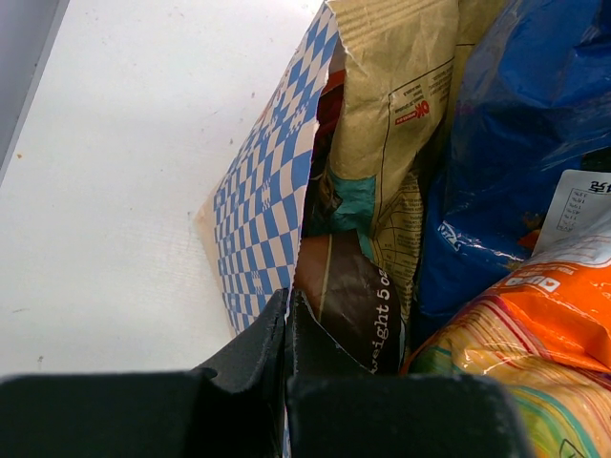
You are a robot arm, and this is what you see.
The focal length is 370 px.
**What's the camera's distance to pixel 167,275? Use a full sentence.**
In this image, the depth of pixel 167,275 is roughly 35.8 cm.

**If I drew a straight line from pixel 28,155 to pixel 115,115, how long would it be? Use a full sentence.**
The Euclidean distance from pixel 28,155 to pixel 115,115 measures 8.9 cm.

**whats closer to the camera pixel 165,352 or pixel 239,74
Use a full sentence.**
Of pixel 165,352 and pixel 239,74, the shallower in depth is pixel 165,352.

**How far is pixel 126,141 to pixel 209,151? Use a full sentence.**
The distance from pixel 126,141 to pixel 209,151 is 8.3 cm.

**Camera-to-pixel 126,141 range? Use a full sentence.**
From the lens, pixel 126,141 is about 37.6 cm away.

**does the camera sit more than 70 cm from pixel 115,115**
No

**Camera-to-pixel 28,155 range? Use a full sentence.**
The range from the camera to pixel 28,155 is 35.7 cm.

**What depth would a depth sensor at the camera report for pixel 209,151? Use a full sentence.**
The distance from the camera to pixel 209,151 comes out to 38.9 cm.

